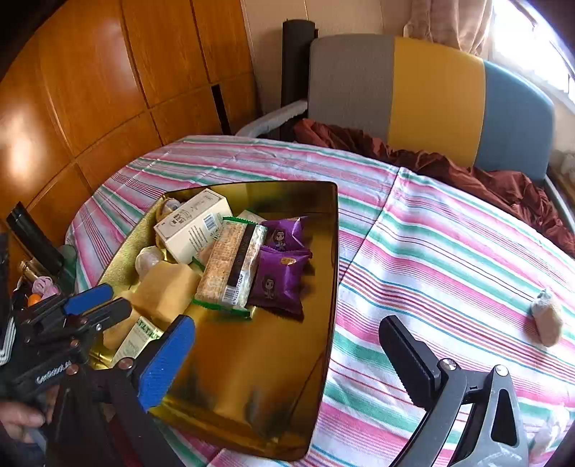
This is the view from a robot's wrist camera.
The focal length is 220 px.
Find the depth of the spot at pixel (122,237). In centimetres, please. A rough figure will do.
34cm
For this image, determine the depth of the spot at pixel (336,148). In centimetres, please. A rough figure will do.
48cm
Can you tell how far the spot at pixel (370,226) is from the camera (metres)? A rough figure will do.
0.27m
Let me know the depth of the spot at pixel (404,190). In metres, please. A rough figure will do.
0.32m
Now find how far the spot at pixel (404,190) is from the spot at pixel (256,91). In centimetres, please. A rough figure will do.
128cm
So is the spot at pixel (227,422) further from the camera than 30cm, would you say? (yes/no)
No
